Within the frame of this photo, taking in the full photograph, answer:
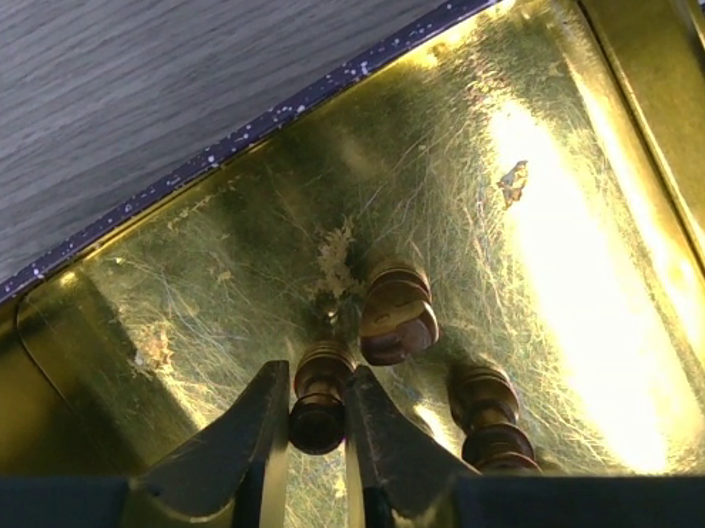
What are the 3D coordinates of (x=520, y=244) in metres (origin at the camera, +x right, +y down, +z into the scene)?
(0.043, -0.005, 0.159)

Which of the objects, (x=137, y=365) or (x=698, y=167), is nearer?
(x=698, y=167)

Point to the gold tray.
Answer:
(655, 236)

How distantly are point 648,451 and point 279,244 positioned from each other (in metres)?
0.118

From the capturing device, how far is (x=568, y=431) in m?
0.171

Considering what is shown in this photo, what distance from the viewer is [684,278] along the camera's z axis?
0.523 ft

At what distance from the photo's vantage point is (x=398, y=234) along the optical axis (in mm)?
159

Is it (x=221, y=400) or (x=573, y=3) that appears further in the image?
(x=221, y=400)

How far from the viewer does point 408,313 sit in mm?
132

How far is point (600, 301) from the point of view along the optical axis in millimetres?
162

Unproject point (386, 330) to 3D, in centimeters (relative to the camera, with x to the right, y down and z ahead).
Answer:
(0.7, 1.4, 12.8)

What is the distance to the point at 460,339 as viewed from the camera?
166 millimetres

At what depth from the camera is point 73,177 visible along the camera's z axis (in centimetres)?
16.3

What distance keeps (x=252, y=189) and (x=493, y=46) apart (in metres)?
0.067

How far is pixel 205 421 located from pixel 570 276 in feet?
0.355

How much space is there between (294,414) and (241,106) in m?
0.078

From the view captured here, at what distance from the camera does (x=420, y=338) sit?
0.128 m
